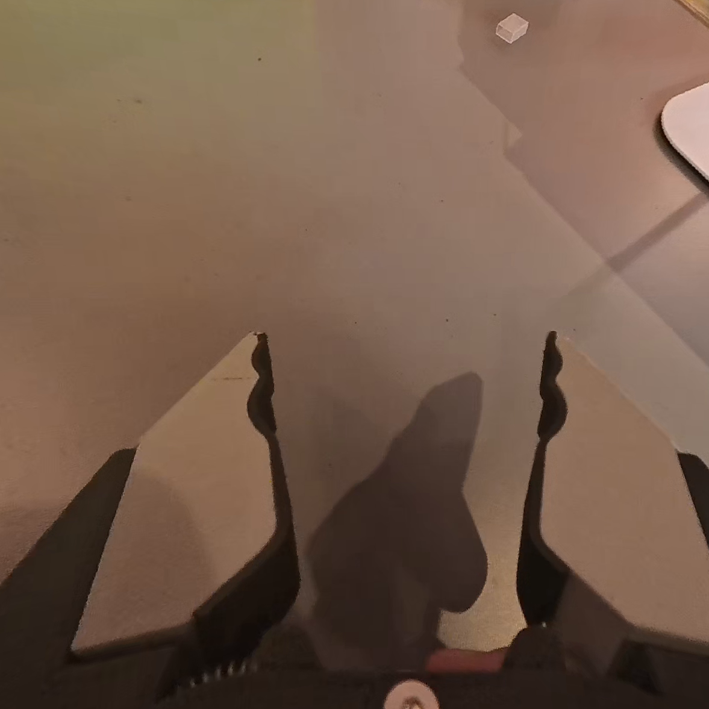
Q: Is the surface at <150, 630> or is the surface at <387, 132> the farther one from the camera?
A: surface at <387, 132>
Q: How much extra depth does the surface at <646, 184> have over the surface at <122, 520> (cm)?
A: 14.8
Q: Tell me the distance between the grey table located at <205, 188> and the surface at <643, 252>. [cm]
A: 19.3
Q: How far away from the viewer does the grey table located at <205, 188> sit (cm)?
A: 21.7
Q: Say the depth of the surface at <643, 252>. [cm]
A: 20.8
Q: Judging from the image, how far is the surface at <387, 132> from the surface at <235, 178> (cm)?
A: 7.4
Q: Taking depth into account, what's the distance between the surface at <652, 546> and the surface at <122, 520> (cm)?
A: 8.0
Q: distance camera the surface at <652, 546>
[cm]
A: 6.6
